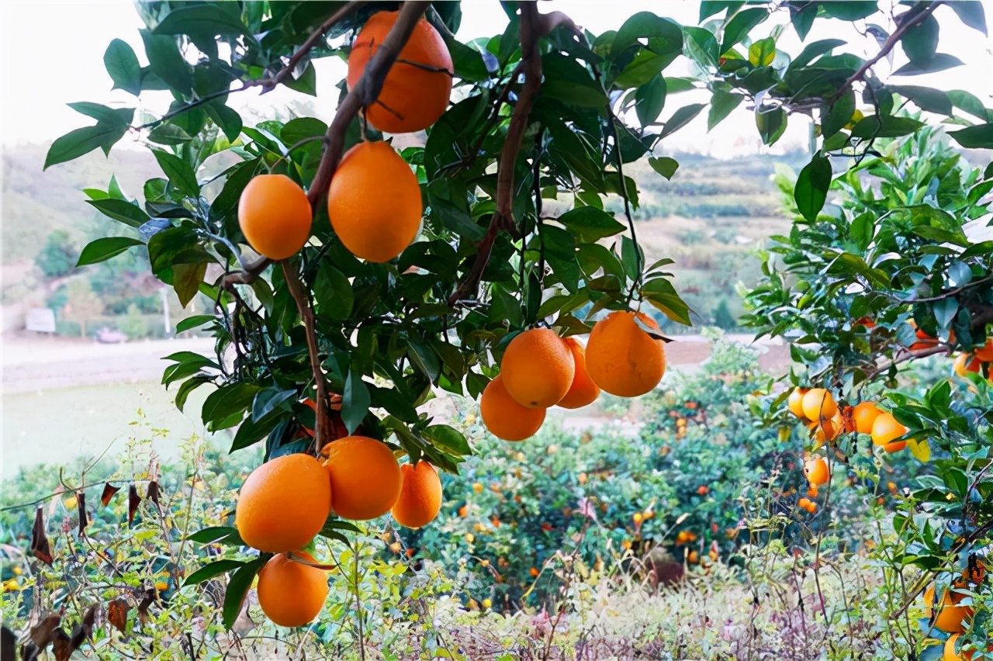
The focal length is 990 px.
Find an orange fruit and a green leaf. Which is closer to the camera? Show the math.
Orange fruit: pixel (406, 75), depth ≈ 64.3 cm
Green leaf: pixel (84, 142), depth ≈ 75.4 cm
Depths: 64.3 < 75.4
Answer: orange fruit
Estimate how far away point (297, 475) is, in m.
0.671
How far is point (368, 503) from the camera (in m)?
0.702
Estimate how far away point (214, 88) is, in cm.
73.0
